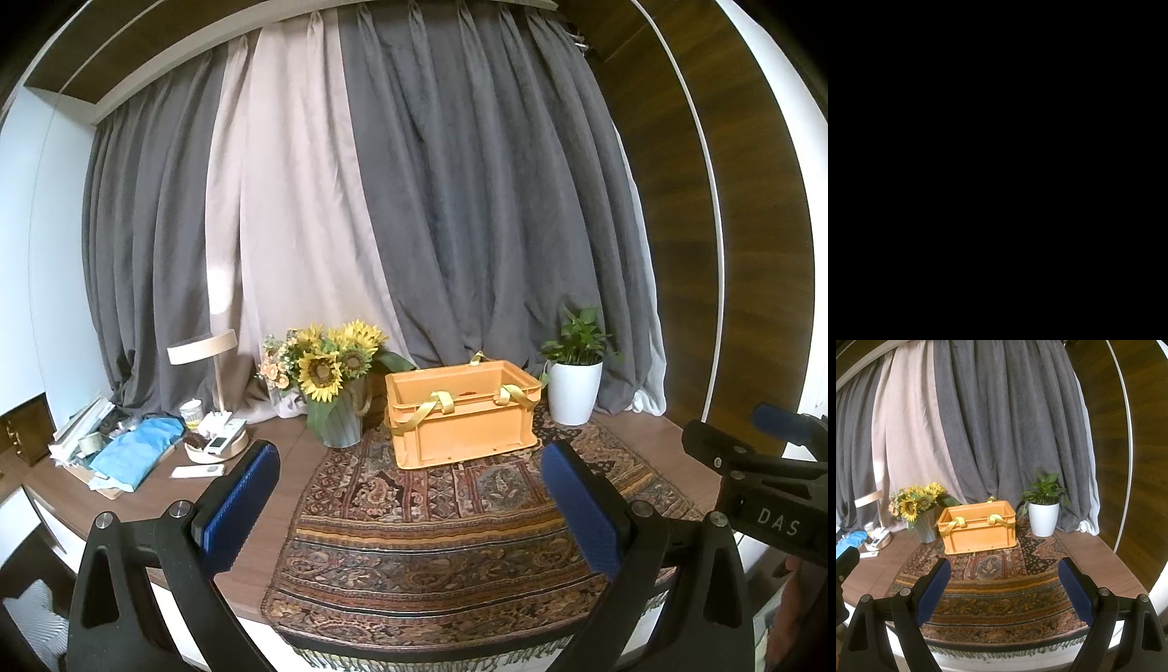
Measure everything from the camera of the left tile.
Kindly provide the distance between pixel column 162, row 361 and the patterned fringed rug seen at column 440, row 543.
A) 35.3 in
B) 16.6 in
-> A)
What depth does the camera see the patterned fringed rug seen at column 440, row 543 at?
A) 30.3 in
B) 8.2 in
C) 15.7 in
-> C)
Say the depth of pixel column 162, row 361.
A) 55.6 in
B) 29.1 in
-> B)
